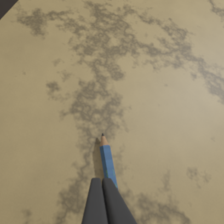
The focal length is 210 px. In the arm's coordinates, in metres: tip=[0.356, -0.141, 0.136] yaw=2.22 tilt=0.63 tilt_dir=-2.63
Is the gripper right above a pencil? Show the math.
Pencil: at (107, 160)
Spot straight below the gripper: (90, 194)
Offset right in the image: about 0.012 m
Offset up in the image: about 0.022 m
Image right, in the arm's axes = (cos(yaw), sin(yaw)) = (cos(2.22), sin(2.22)) = (-0.605, 0.797)
Image up, in the arm's axes = (-sin(yaw), cos(yaw)) = (-0.797, -0.605)
Move = offset right * image right + offset up * image up = 0.012 * (-0.605, 0.797) + 0.022 * (-0.797, -0.605) = (-0.025, -0.004) m
New position = tip + move = (0.356, -0.141) + (-0.025, -0.004) = (0.331, -0.145) m
Distance to move = sqrt((-0.025)^2 + (-0.004)^2) = 0.025 m
Lined up (within 0.02 m)? 0.025 >= 0.02, so no
